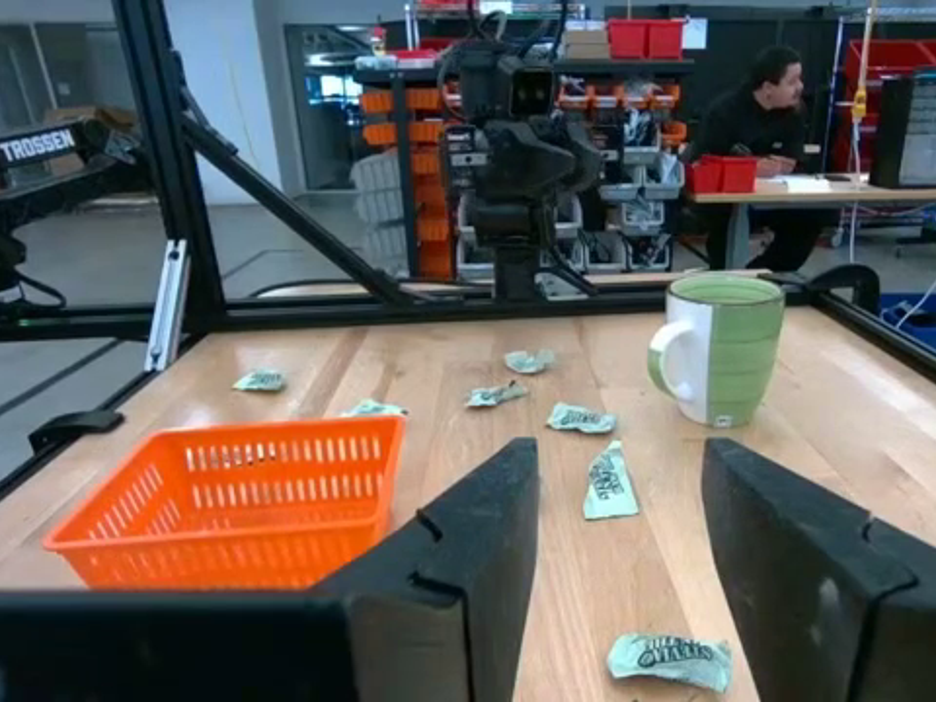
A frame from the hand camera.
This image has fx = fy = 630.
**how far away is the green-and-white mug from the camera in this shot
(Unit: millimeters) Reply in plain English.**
Estimated at 454 millimeters.

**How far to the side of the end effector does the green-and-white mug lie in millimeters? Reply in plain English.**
Around 104 millimeters right.

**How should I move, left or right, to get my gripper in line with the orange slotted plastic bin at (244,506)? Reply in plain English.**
My answer: left.

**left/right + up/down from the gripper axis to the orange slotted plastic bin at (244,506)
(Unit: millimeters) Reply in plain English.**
Move the gripper 206 millimeters left and 169 millimeters down.

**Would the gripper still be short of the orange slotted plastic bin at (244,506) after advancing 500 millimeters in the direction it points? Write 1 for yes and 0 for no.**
0

